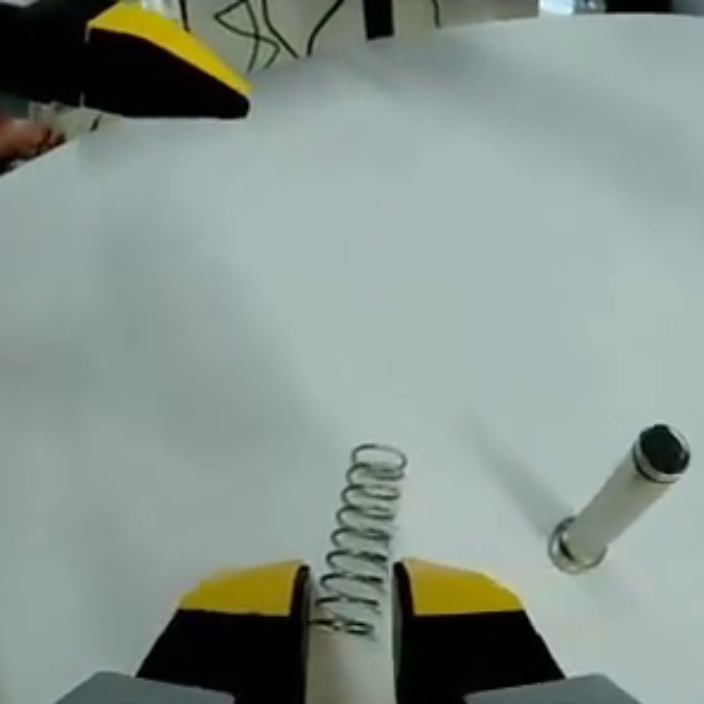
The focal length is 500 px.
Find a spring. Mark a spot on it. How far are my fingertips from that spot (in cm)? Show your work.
Where the fingertips would meet: pixel (349, 577), depth ≈ 12.5 cm
Spring: pixel (352, 586), depth ≈ 12.1 cm
Ahead = object depth − fingertip depth = 12.1 − 12.5 = -0.4 cm
Right of the fingertips ≈ 0.1 cm
Down from the fingertips ≈ 0.0 cm
Straight-line distance = √(ahead² + right² + down²) = √((-0.4)² + 0.1² + 0.0²) = 0.4 cm
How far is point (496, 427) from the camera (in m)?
0.15
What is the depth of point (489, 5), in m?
3.52
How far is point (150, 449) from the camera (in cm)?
15.6
